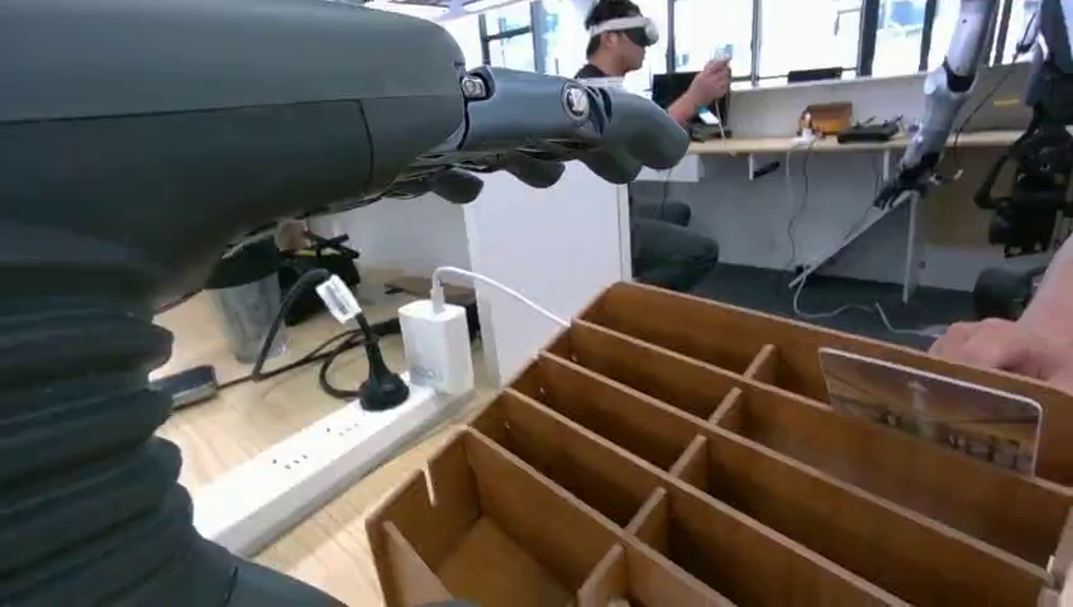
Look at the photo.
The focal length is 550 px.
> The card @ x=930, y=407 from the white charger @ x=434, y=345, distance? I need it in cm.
31.3 centimeters.
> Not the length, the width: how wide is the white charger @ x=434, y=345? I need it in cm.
5.4 centimeters.
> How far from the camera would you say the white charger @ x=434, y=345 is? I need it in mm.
408 millimeters.
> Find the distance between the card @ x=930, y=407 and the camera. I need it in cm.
15.8 centimeters.
